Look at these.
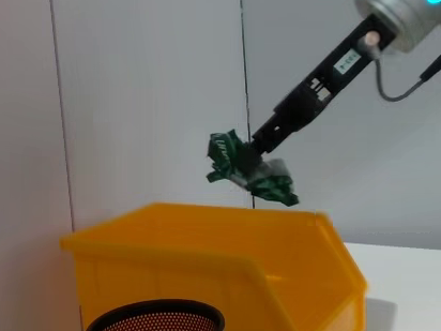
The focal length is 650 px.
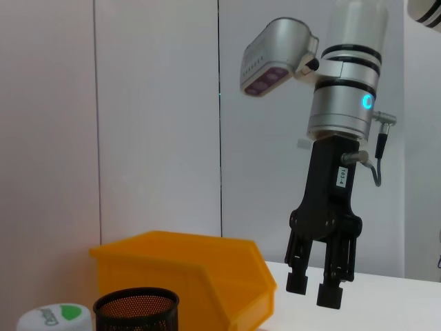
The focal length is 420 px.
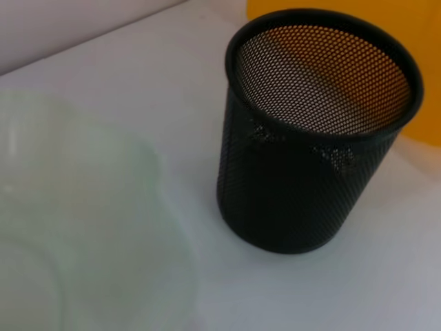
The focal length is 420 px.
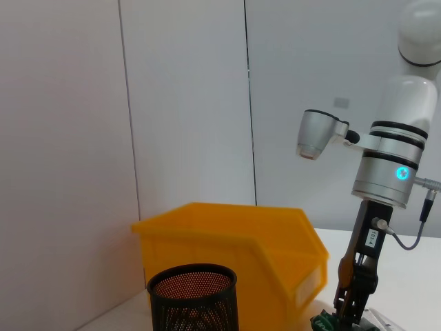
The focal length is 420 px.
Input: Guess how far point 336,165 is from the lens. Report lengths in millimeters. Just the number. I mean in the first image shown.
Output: 930
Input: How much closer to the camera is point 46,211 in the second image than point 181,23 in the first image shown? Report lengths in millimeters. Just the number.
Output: 233
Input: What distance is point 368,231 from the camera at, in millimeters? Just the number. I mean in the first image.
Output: 930
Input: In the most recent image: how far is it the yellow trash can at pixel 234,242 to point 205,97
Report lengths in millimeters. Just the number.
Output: 386
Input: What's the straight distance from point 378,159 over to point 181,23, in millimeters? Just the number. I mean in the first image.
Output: 332
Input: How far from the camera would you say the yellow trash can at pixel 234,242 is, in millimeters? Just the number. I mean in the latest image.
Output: 463
